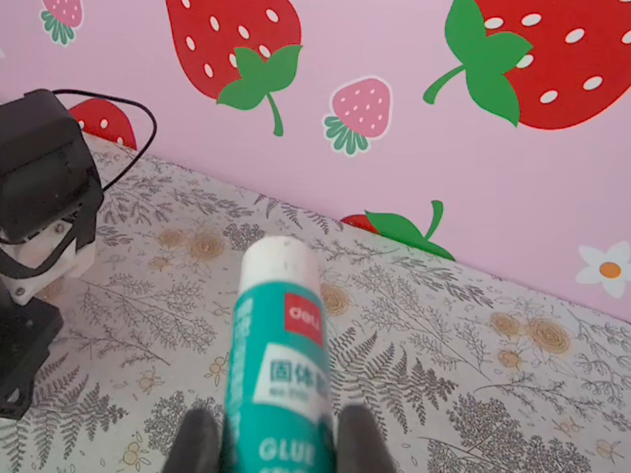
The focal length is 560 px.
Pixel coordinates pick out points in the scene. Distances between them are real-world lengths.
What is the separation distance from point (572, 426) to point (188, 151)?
0.480 m

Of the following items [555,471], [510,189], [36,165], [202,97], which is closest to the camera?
[36,165]

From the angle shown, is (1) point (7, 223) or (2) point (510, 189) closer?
(1) point (7, 223)

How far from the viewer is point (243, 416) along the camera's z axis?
0.288ft

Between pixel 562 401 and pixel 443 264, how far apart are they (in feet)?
0.536

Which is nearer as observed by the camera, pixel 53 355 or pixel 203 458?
pixel 203 458

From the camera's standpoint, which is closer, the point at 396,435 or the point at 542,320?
the point at 396,435

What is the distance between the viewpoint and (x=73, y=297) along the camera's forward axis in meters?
0.541

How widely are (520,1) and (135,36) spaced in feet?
1.390

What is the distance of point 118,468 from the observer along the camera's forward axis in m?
0.438

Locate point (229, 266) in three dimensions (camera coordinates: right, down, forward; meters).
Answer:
(-0.092, 0.026, 0.594)

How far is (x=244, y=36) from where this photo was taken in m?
0.575

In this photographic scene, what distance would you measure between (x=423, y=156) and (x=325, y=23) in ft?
0.532

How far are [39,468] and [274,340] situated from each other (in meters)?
0.412

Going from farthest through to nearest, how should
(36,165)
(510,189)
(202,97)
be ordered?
1. (202,97)
2. (510,189)
3. (36,165)

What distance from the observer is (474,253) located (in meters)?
0.625

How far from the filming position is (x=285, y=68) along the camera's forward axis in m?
0.579

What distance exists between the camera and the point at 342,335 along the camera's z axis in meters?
0.550

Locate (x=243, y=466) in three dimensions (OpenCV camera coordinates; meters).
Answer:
(-0.010, 0.028, 0.082)

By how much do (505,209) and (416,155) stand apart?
100mm

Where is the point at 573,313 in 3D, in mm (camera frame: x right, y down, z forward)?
(255, 66, 602)

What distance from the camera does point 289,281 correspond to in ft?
0.345

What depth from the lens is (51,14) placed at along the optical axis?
2.145 feet
